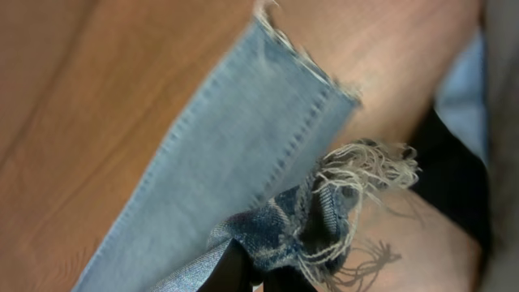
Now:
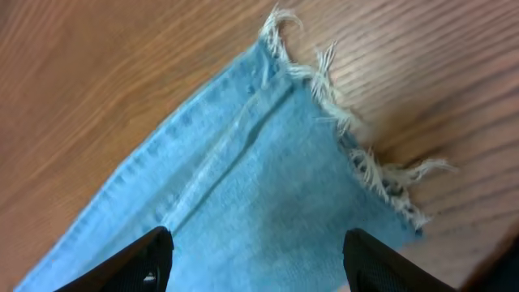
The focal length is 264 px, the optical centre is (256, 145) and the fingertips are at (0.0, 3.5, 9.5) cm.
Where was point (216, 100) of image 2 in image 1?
[232, 65]
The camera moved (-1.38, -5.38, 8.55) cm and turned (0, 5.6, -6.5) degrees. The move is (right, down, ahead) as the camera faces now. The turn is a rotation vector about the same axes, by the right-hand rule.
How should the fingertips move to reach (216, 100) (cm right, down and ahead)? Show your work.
Match in image 1: (232, 65)
Lens distortion: small
With the camera's turn undone = (232, 65) rotated by (0, -5.6, 6.5) degrees = (215, 60)
Parallax in y = 60 − 100 = -40 px
Pixels from centre = 60 − 145 = -85 px
Depth = (focal length × move down − pixels from centre × move ahead) ÷ parallax = (264 × (-5.38) − (-85) × 8.55) ÷ (-40) = (-1420.32 − (-726.75)) ÷ (-40) = -693.57 ÷ (-40) = 17.3 cm
Right of the camera = (x − centre x) × depth ÷ focal length = (216 − 256) × 17.3 ÷ 264 = -2.6 cm
Down from the camera = (y − centre y) × depth ÷ focal length = (100 − 145) × 17.3 ÷ 264 = -2.9 cm
Offset = (right, down, depth) − fingertips = (-2.6, -2.9, 17.3) − (0.0, 3.5, 9.5) = (-2.6, -6.4, 7.8) cm
Would closing now pinch that exact spot? no
